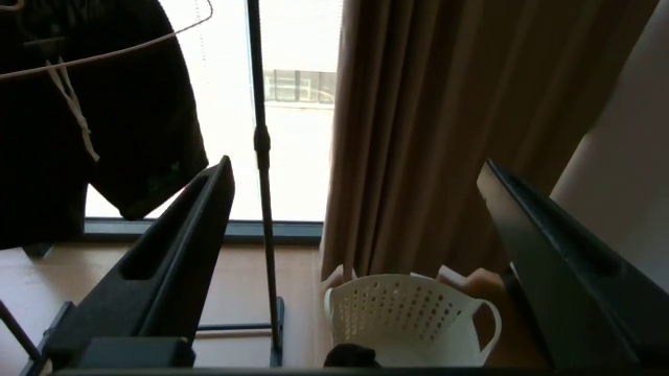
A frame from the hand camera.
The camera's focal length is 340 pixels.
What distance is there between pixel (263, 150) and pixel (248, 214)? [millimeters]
828 millimeters
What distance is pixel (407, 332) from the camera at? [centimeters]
103.8 centimeters
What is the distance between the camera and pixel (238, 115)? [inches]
45.3 inches
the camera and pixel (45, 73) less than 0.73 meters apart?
Yes
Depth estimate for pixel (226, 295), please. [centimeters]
116.2 centimeters
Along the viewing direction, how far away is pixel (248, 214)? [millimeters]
1405 millimeters
